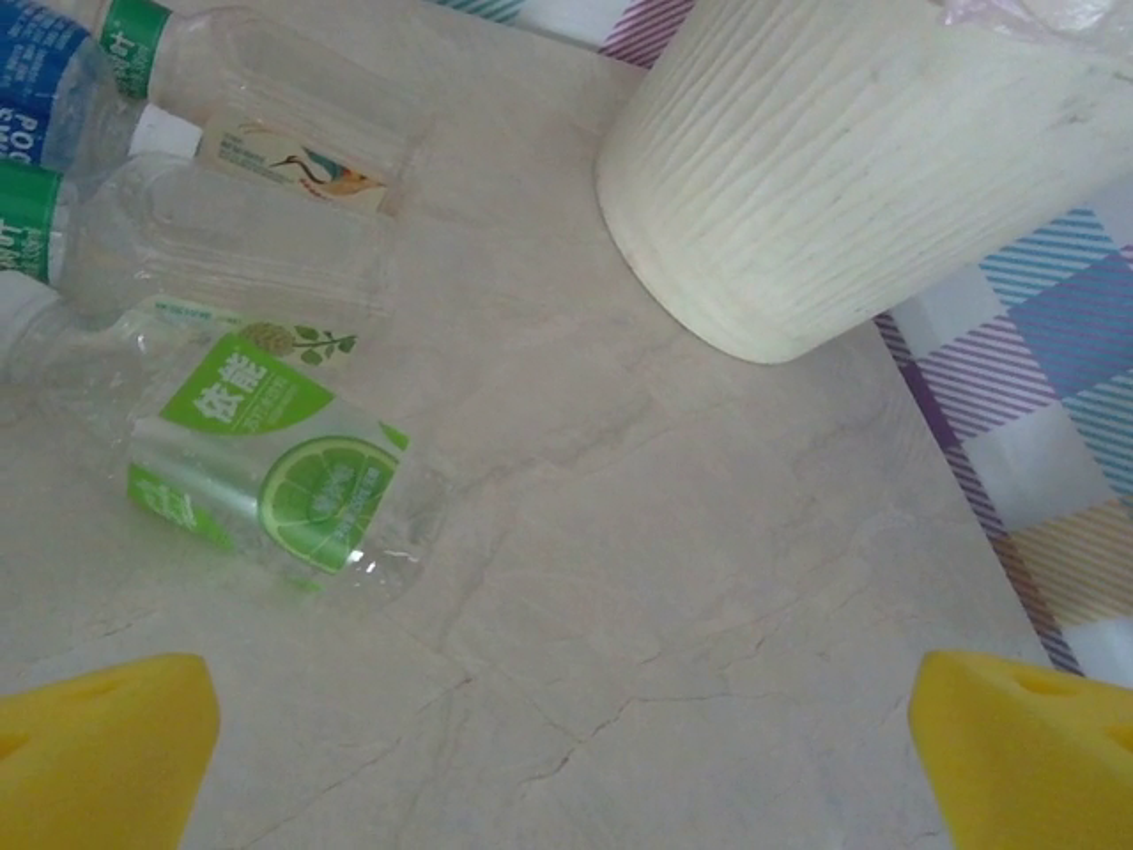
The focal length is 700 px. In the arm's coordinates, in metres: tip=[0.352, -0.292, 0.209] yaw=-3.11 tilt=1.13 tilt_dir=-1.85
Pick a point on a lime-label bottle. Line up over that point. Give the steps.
Lime-label bottle: at (284, 468)
Where the gripper would land: (248, 800)
Gap right in the picture ≈ -0.022 m (measured parallel to the ground, though from here the point appears right of the landing spot)
Gap up in the picture ≈ 0.088 m
Picture right, in the arm's axes = (cos(yaw), sin(yaw)) = (cos(-3.11), sin(-3.11)) = (-1.000, -0.032)
Picture up, in the arm's axes = (-sin(yaw), cos(yaw)) = (0.032, -1.000)
Move = gap right · picture right + gap up · picture up = -0.022 · (-1.000, -0.032) + 0.088 · (0.032, -1.000) = (0.025, -0.087) m
Goal = tip + move = (0.352, -0.292) + (0.025, -0.087) = (0.377, -0.379) m
Length of the move = √(0.025² + (-0.087)²) = 0.091 m
Lined up to begin with (within 0.02 m)? 0.091 ≥ 0.02, so no
